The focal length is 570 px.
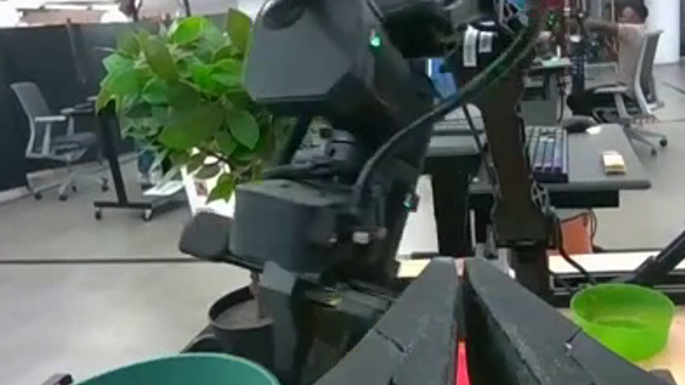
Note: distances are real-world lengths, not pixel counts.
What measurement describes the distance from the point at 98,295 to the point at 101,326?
17.18 inches

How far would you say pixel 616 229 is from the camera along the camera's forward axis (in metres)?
2.877

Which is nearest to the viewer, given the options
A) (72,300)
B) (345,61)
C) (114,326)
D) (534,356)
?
(534,356)

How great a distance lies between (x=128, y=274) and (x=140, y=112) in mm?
3216

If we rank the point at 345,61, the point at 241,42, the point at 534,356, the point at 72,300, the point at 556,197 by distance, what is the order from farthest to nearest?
the point at 72,300, the point at 556,197, the point at 241,42, the point at 345,61, the point at 534,356

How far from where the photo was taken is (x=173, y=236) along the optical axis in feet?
13.359

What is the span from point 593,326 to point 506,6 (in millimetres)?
387

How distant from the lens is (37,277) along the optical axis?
3.675 m

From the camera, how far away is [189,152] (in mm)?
570

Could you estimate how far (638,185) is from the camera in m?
1.024

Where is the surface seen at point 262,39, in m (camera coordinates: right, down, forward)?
(-0.036, -0.071, 0.265)

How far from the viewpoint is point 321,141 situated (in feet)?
1.050

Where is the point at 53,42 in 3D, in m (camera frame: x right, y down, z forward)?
(-2.447, -1.284, 5.079)

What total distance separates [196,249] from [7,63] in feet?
18.873

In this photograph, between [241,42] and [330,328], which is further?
[241,42]

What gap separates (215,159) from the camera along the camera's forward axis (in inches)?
22.79

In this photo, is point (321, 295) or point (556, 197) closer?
point (321, 295)

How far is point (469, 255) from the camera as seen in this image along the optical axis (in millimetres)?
1182

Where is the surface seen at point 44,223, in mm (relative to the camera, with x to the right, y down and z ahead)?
(-2361, 247, 4798)

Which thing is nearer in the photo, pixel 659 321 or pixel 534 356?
pixel 534 356

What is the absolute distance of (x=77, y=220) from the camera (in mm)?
4789

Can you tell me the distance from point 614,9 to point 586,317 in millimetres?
4671

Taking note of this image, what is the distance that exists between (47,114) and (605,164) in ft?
16.956
